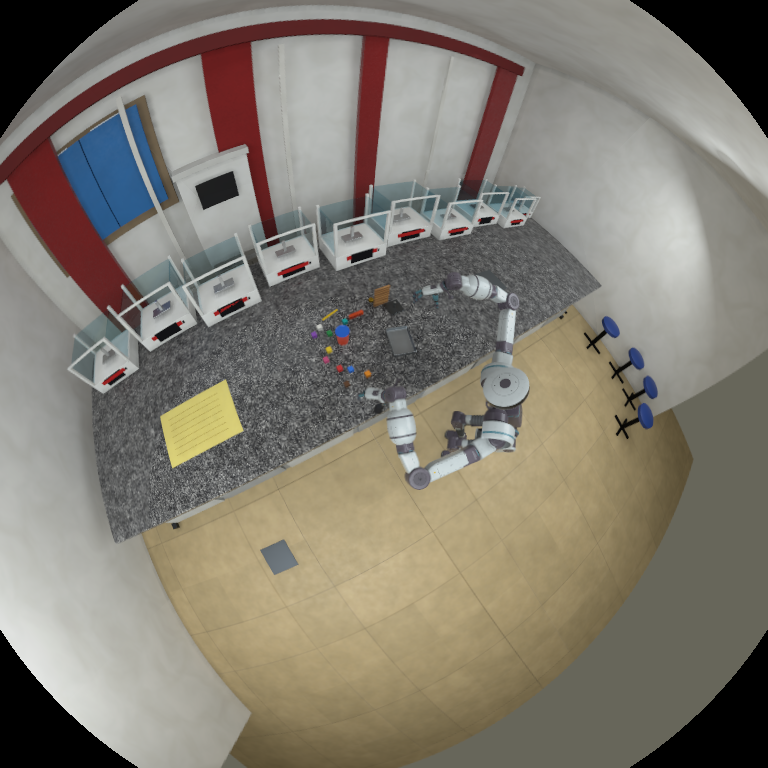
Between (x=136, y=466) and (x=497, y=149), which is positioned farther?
(x=497, y=149)

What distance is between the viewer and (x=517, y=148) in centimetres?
279.5

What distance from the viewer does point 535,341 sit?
3140mm

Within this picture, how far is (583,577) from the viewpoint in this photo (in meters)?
1.950

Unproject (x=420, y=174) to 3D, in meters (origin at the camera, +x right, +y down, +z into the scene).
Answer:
(0.498, -2.857, 2.967)

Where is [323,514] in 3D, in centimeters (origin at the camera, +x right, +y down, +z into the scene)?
(-52.1, 112.3, 214.4)

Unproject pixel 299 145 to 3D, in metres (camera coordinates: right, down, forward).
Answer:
(-0.850, -2.398, 1.933)

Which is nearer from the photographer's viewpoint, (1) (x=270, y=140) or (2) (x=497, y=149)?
(1) (x=270, y=140)

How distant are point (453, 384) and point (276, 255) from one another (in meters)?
2.079

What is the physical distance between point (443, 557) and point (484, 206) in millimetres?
3792

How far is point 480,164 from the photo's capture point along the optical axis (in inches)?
118.38

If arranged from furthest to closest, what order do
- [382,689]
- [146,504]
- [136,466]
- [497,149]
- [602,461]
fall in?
1. [497,149]
2. [602,461]
3. [382,689]
4. [136,466]
5. [146,504]

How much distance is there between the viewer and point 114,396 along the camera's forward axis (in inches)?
58.47

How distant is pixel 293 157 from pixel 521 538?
4.447 m

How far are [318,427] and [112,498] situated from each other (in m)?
1.755

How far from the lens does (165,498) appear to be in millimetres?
1278

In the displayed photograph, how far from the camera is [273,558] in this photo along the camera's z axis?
1916 mm

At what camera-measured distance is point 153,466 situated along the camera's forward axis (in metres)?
1.345

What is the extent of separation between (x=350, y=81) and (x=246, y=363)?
9.363 feet

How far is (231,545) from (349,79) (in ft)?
14.831

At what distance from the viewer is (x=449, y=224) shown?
2393 millimetres

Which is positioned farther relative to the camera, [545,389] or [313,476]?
[545,389]

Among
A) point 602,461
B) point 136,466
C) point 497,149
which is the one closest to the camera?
point 136,466
